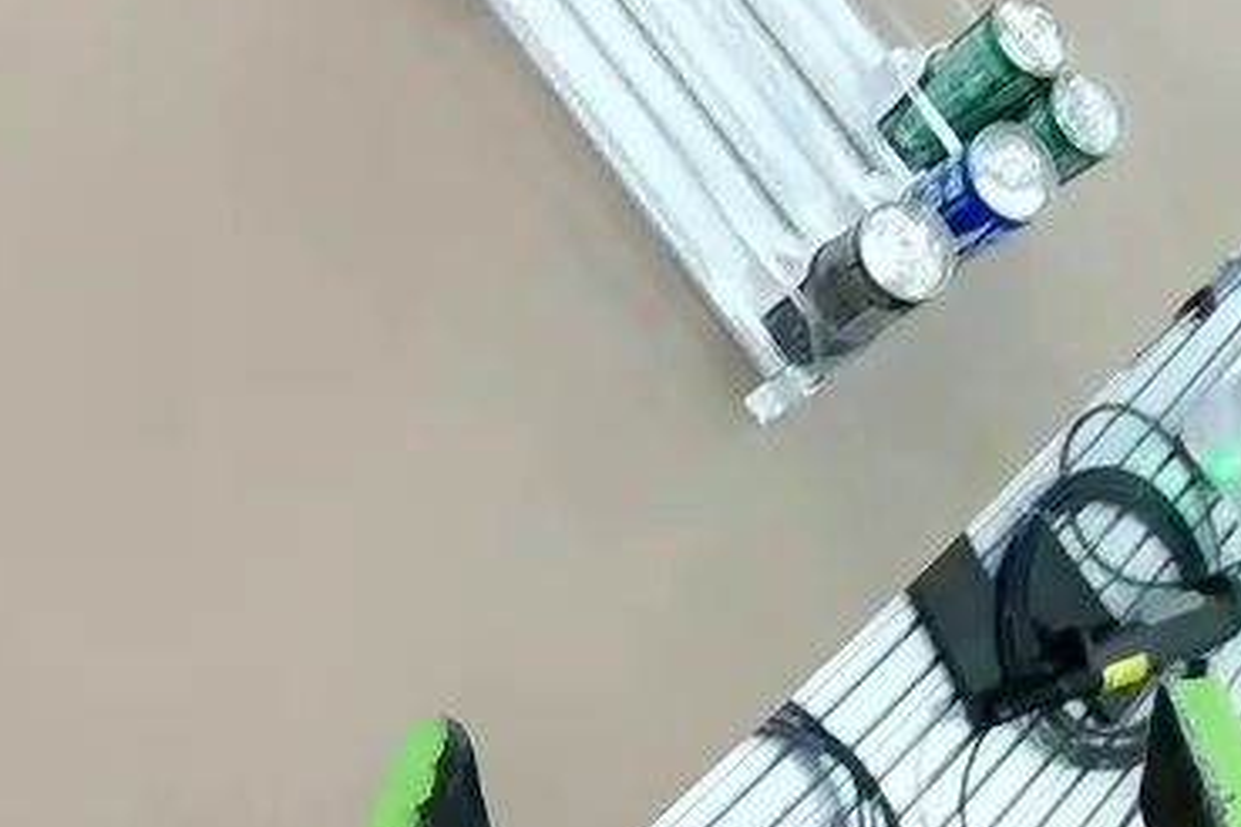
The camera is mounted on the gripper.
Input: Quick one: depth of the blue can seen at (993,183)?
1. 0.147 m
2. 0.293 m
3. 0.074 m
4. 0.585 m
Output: 4
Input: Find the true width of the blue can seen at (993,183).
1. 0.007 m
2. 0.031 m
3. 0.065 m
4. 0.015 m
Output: 3
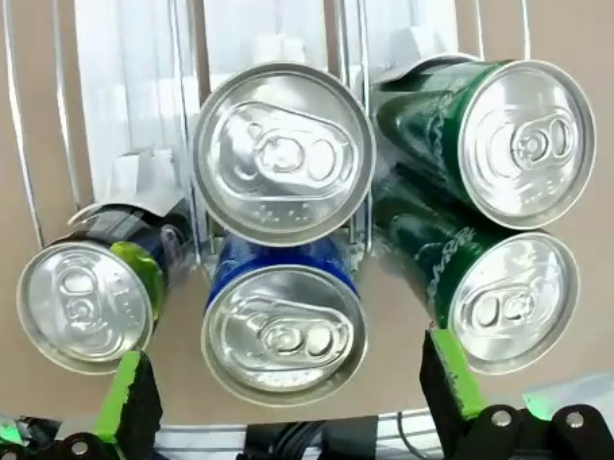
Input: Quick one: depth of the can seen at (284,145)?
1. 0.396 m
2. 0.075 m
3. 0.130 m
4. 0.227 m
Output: 3
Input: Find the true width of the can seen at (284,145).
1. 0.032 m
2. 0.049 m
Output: 2
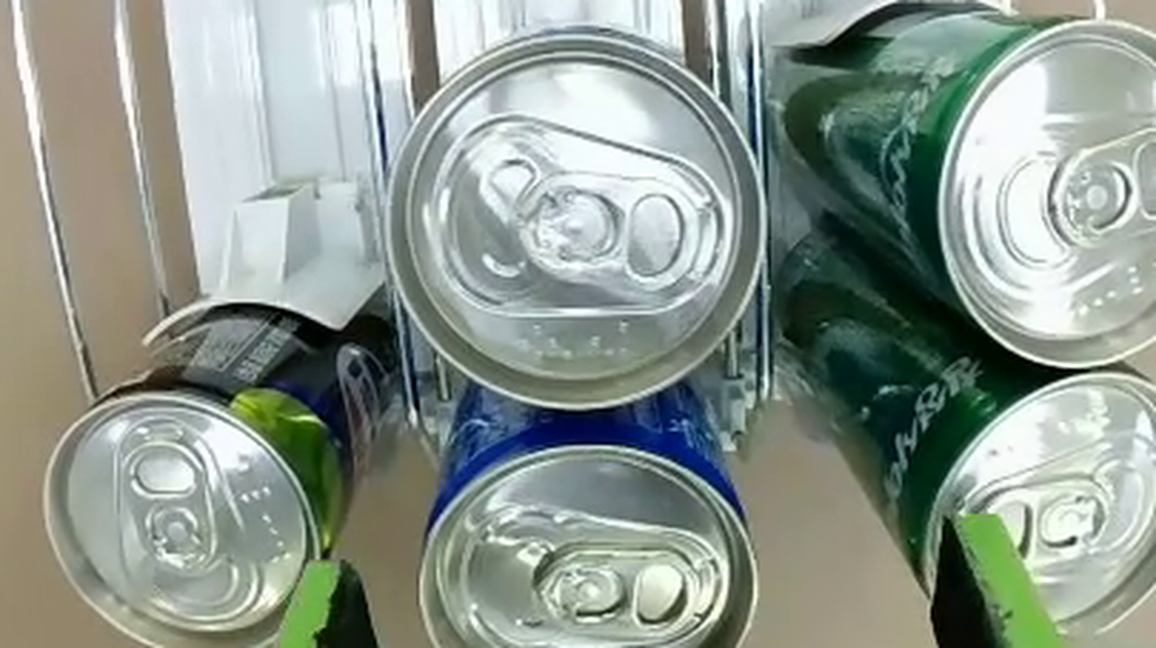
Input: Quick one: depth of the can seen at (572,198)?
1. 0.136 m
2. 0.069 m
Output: 1
